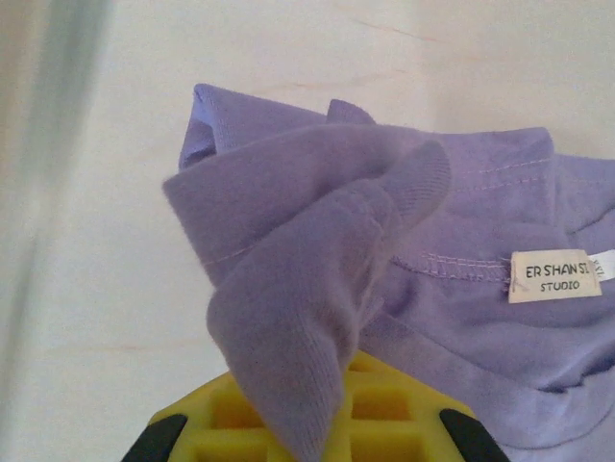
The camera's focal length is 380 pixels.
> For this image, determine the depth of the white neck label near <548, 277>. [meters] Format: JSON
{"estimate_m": 0.189}
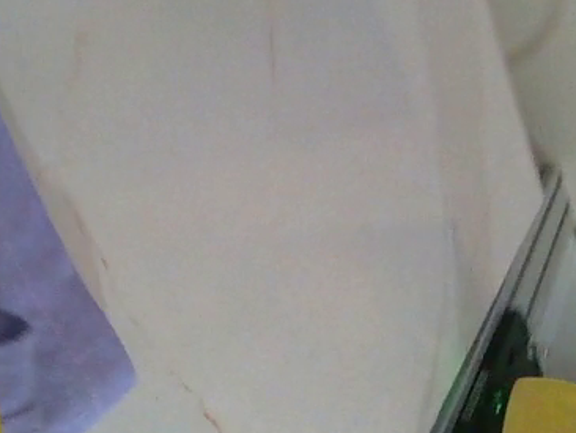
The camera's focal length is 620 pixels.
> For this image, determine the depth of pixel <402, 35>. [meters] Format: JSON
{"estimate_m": 0.395}
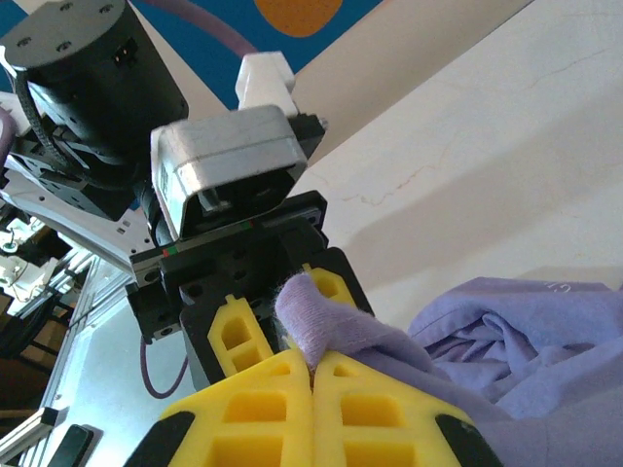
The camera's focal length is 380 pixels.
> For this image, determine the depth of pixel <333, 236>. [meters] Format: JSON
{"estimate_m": 0.545}
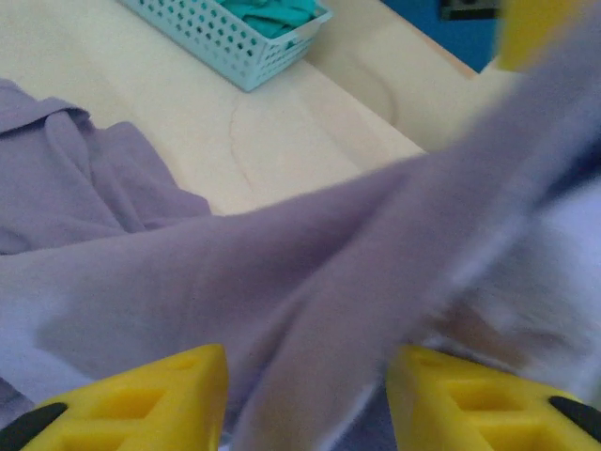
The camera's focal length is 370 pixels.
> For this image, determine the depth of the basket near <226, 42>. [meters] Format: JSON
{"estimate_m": 0.459}
